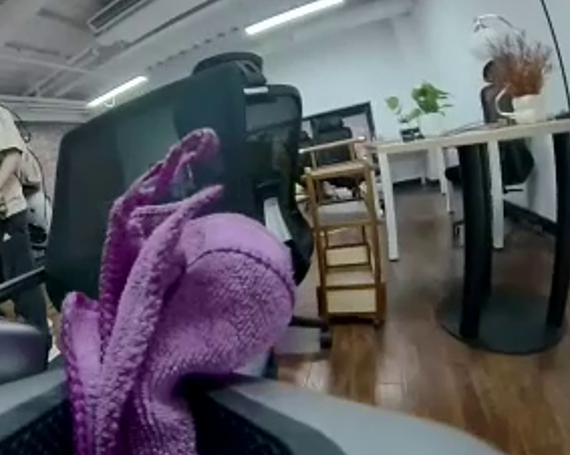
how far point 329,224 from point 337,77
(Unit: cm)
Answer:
Roughly 402.4 centimeters.
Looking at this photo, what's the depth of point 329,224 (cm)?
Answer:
138.4 centimeters from the camera.
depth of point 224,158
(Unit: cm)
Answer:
Roughly 47.8 centimeters from the viewpoint.
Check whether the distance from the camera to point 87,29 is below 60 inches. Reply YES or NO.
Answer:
NO
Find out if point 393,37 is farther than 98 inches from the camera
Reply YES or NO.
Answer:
YES
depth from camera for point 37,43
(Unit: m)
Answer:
2.476 meters, roughly.
